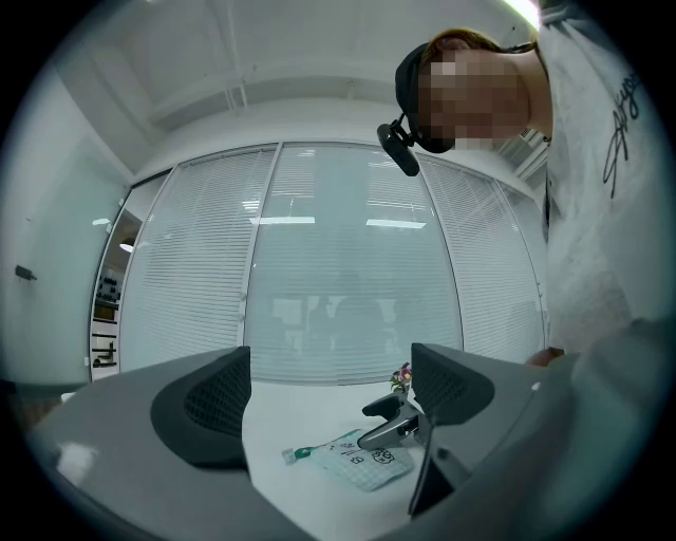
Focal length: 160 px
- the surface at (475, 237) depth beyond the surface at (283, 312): 22.1 cm
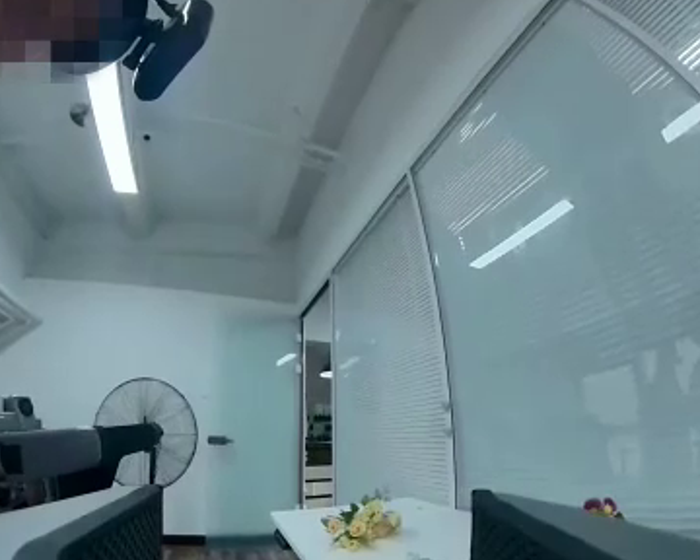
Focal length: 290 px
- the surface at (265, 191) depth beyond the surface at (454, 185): 182.7 cm
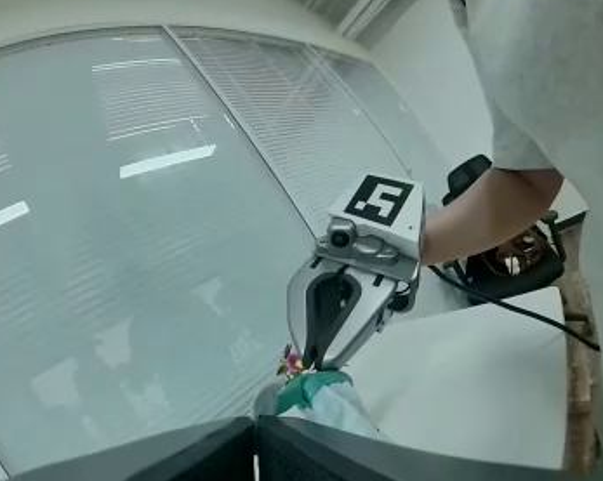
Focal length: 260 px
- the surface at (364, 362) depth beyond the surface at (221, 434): 46.6 cm
